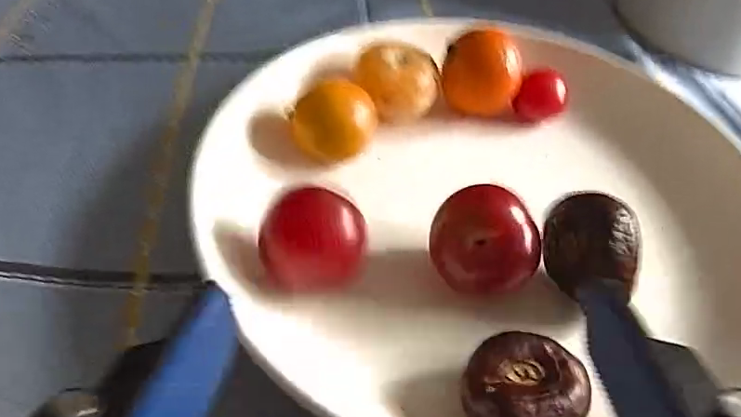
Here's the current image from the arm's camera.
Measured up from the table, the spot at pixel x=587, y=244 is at 4 cm.
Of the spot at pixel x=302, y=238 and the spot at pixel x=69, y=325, the spot at pixel x=302, y=238 is higher.
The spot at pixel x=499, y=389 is 3 cm above the table.
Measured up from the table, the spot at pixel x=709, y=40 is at 2 cm.
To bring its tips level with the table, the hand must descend 7 cm.
